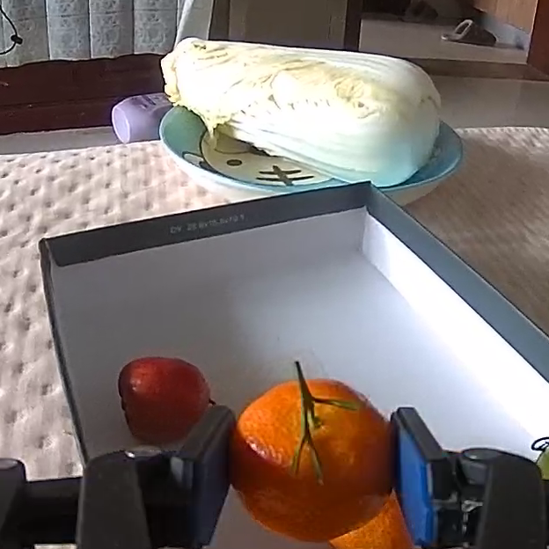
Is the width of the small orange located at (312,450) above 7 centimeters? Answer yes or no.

no

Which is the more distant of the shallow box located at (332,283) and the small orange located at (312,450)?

My answer is the shallow box.

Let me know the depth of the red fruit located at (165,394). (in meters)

0.228 meters from the camera.

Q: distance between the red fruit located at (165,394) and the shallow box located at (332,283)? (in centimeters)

~13.3 centimeters

